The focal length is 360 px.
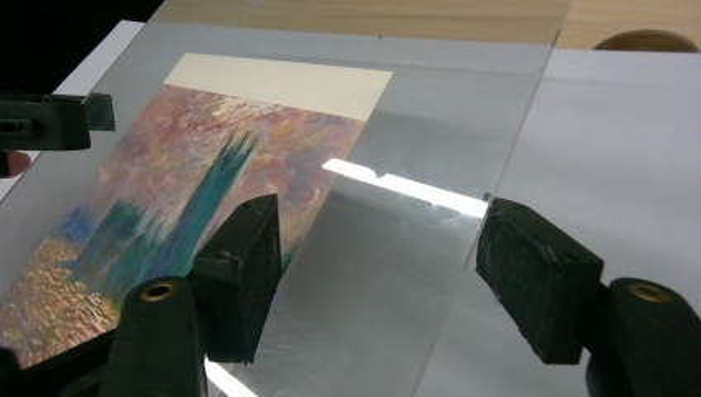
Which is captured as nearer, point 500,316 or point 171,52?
point 500,316

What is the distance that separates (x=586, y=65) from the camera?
0.582 feet

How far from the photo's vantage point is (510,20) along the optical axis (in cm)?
24.3

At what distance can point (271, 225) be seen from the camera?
0.296 feet

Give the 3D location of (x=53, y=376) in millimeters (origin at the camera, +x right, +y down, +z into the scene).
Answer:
(-49, 30, 59)

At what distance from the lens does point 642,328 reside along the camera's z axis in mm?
54

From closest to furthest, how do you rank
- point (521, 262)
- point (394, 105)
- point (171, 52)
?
point (521, 262) → point (394, 105) → point (171, 52)

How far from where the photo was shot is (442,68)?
21.5 cm

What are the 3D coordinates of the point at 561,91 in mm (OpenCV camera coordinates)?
(105, -53, 177)

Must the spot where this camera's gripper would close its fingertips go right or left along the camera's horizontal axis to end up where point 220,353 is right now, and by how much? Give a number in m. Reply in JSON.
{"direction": "left", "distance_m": 0.034}

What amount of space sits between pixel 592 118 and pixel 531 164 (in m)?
0.04

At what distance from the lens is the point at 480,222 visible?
0.16 metres

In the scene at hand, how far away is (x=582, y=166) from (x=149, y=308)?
0.17 meters

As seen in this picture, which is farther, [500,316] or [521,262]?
[500,316]

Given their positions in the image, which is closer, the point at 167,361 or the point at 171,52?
the point at 167,361

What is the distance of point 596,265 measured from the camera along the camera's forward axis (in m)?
0.06

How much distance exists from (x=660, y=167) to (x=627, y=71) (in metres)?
0.05

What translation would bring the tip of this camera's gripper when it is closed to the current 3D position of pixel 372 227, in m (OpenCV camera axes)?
(0.003, 0.008, 0.070)

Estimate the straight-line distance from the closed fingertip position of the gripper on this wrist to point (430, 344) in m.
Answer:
0.07

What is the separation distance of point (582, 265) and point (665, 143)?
128 mm

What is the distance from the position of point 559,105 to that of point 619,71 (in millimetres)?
30

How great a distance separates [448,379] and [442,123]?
0.13m

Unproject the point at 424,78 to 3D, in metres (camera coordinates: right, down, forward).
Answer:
(0.045, -0.072, 0.217)

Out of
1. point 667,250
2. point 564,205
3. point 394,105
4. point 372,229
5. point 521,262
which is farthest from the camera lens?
point 394,105

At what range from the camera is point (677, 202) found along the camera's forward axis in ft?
0.45

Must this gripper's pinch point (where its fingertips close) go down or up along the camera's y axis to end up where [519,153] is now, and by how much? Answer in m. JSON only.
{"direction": "up", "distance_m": 0.028}

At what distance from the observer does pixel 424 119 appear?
0.20 meters
